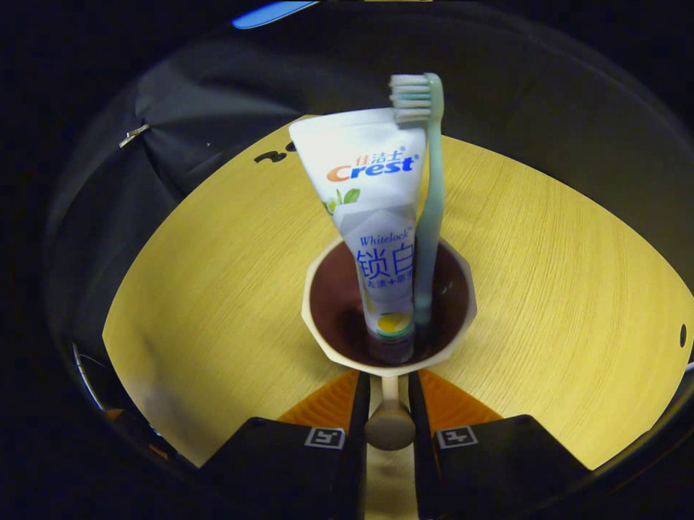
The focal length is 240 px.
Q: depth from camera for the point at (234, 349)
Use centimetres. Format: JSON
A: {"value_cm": 24}
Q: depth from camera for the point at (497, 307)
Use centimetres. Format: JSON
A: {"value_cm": 21}
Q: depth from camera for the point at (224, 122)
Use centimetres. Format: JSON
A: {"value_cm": 50}
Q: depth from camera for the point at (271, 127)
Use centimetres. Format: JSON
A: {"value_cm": 54}
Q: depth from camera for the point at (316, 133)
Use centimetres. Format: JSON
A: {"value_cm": 7}
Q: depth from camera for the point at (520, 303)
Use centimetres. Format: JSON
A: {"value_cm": 20}
